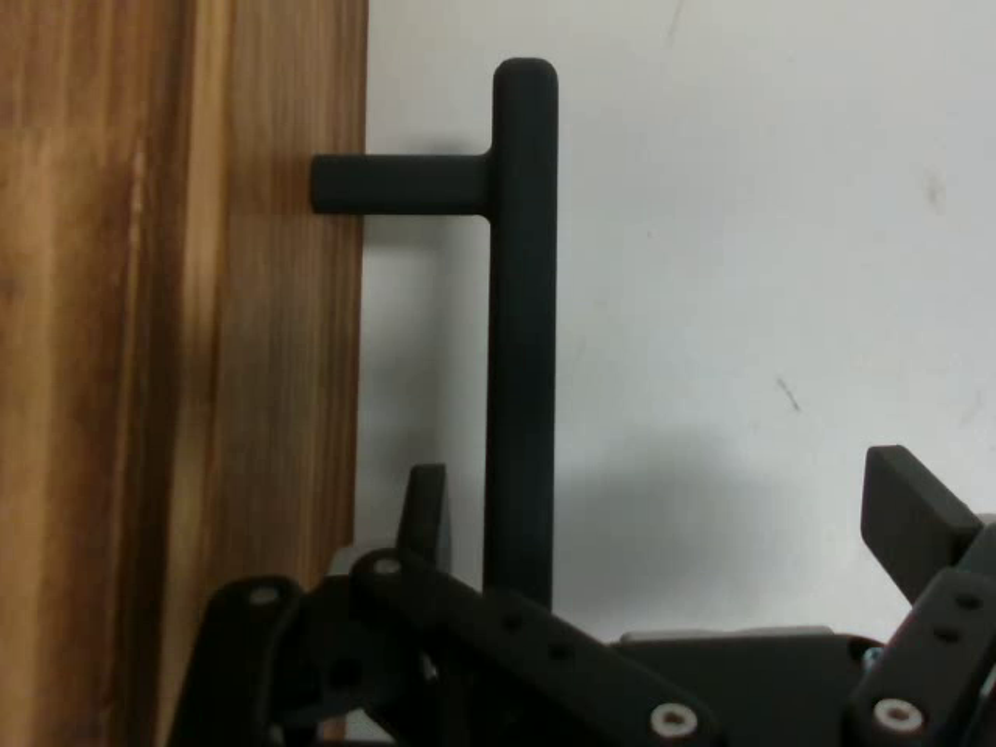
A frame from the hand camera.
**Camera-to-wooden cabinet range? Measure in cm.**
15.1

